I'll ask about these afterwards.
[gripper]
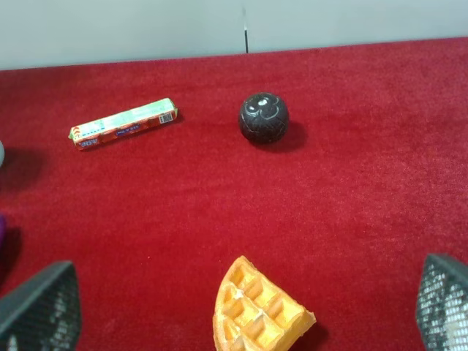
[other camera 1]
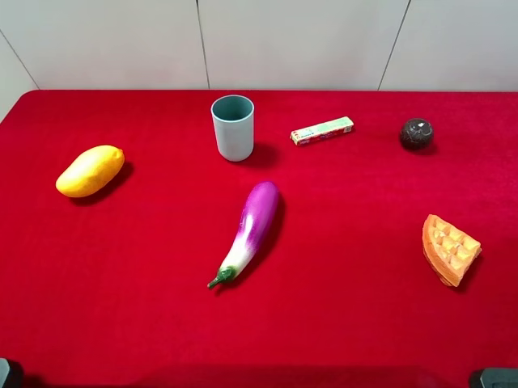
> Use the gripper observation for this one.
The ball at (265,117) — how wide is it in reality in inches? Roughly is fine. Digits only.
2
